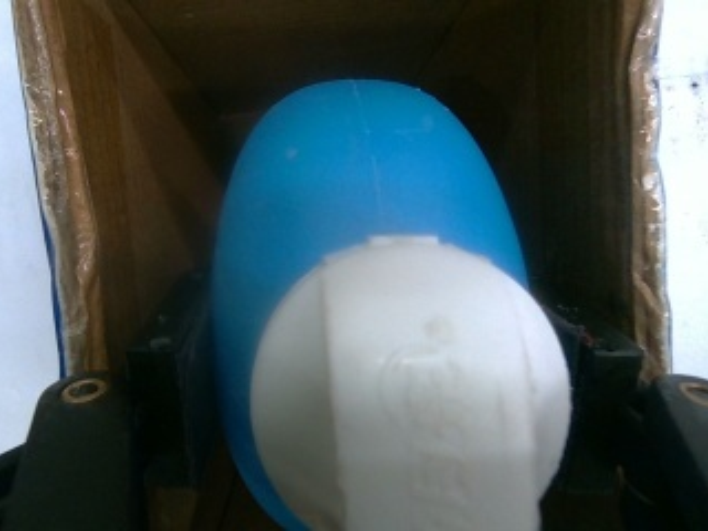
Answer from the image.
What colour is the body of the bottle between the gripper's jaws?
Bright blue
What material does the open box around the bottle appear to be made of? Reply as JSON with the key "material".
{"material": "cardboard"}
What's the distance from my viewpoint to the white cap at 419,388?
approx. 51 mm
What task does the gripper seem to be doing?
Picking or placing a bottle in a box
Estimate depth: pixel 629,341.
approx. 72 mm
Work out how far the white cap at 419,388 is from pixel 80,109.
approx. 72 mm
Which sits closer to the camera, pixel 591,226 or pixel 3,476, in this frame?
pixel 3,476
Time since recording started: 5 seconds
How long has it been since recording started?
It has been 5 seconds since recording started.
